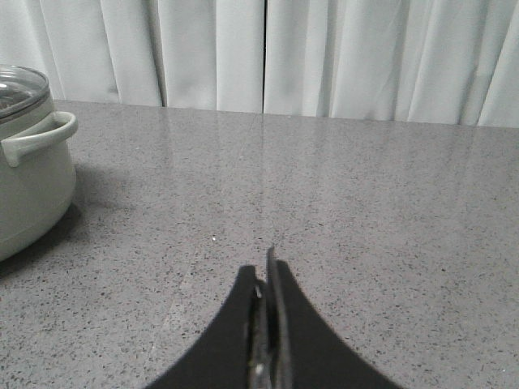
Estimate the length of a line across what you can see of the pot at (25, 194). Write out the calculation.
Actual size ~ 17.3 cm
Opposite edges: (39, 72), (39, 237)
Size in the image = 237 - 72 = 165 px
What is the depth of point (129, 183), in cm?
51.5
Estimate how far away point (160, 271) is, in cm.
37.1
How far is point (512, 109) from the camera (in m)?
0.697
